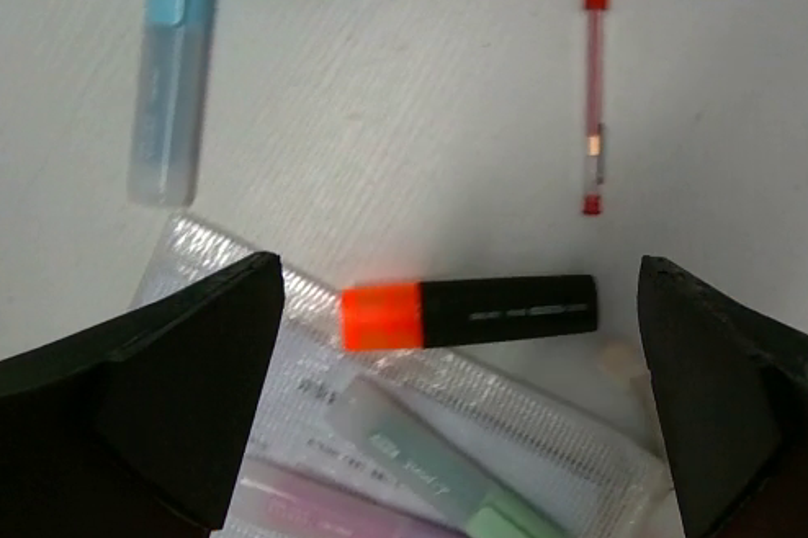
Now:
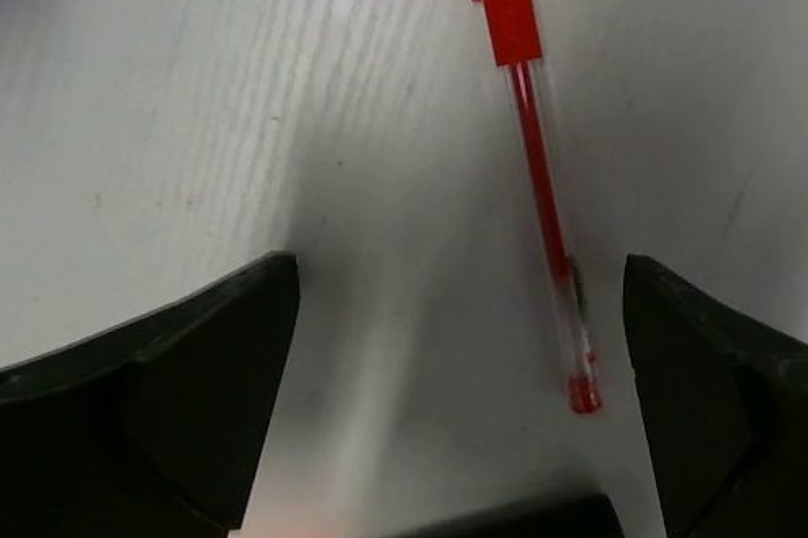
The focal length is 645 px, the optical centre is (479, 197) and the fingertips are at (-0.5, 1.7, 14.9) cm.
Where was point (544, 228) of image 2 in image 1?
[588, 106]
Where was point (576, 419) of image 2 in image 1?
[583, 217]
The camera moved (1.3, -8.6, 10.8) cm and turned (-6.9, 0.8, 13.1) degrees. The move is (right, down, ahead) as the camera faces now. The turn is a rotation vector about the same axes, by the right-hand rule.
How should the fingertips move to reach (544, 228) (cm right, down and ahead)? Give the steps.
Same point in image 1: (588, 106)
Lens distortion: small
With the camera's turn undone = (588, 106) rotated by (6.9, -0.8, -13.1) degrees = (549, 4)
Shift in y = 4 - 228 = -224 px
Pixels from centre = 4 - 197 = -193 px
Depth = (focal length * move down - pixels from centre * move ahead) / shift = (645 * (-8.6) - (-193) * 10.8) / (-224) = (-5547 - (-2084.4)) / (-224) = -3462.6 / (-224) = 15.5 cm
Right of the camera = (x - centre x) * depth / focal length = (544 - 479) * 15.5 / 645 = 1.6 cm
Down from the camera = (y - centre y) * depth / focal length = (228 - 197) * 15.5 / 645 = 0.7 cm
Offset = (right, down, depth) - fingertips = (1.6, 0.7, 15.5) - (-0.5, 1.7, 14.9) = (2.1, -1.0, 0.6) cm
Between the fingers? maybe
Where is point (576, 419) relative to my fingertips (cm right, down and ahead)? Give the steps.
Same point in image 1: (583, 217)
Lens distortion: small
With the camera's turn undone = (583, 217) rotated by (6.9, -0.8, -13.1) degrees = (567, 117)
Shift in y = 117 - 419 = -302 px
Pixels from centre = 117 - 197 = -80 px
Depth = (focal length * move down - pixels from centre * move ahead) / shift = (645 * (-8.6) - (-80) * 10.8) / (-302) = (-5547 - (-864)) / (-302) = -4683 / (-302) = 15.5 cm
Right of the camera = (x - centre x) * depth / focal length = (576 - 479) * 15.5 / 645 = 2.3 cm
Down from the camera = (y - centre y) * depth / focal length = (419 - 197) * 15.5 / 645 = 5.3 cm
Offset = (right, down, depth) - fingertips = (2.3, 5.3, 15.5) - (-0.5, 1.7, 14.9) = (2.8, 3.6, 0.6) cm
Between the fingers? no
